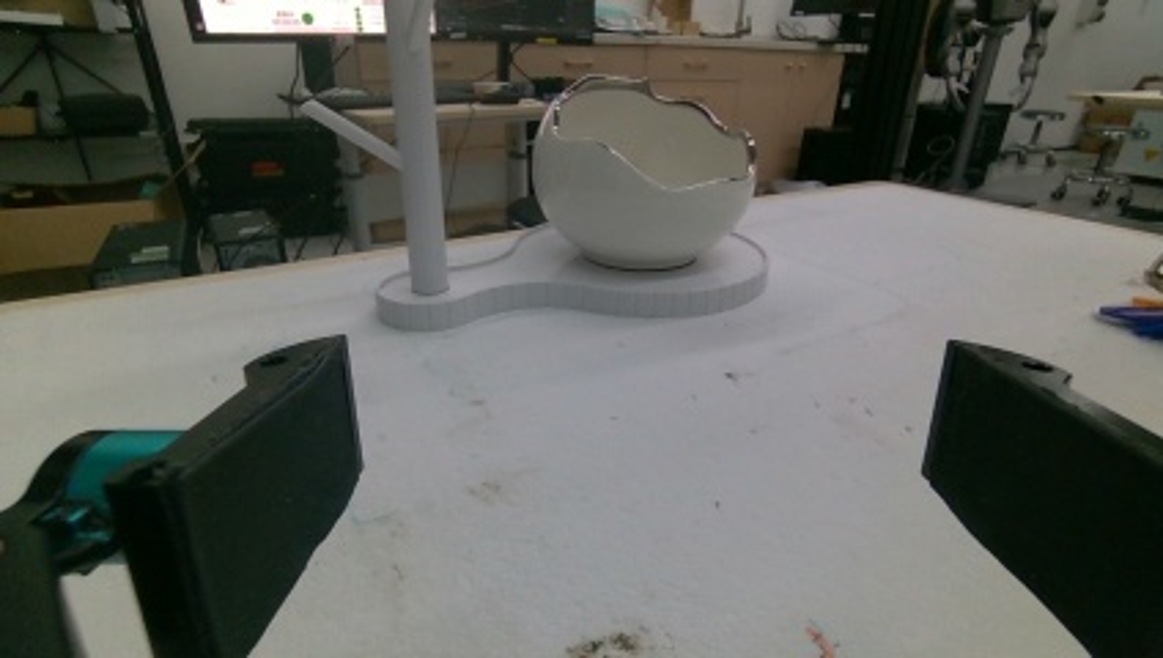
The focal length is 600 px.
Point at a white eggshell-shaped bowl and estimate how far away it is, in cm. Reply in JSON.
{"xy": [632, 196], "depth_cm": 31.7}
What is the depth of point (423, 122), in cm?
29.0
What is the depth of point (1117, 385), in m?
0.27
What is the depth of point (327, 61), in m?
1.58
